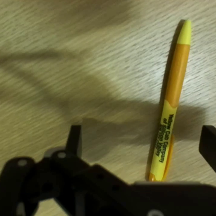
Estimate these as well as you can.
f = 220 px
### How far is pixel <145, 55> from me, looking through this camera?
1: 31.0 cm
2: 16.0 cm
2: 16.0 cm

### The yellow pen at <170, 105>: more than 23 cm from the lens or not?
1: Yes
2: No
2: No

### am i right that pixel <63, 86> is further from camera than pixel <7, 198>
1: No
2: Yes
2: Yes

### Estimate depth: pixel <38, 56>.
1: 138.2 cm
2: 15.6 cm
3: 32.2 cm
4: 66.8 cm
2: 15.6 cm

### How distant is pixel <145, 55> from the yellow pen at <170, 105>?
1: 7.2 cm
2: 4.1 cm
2: 4.1 cm

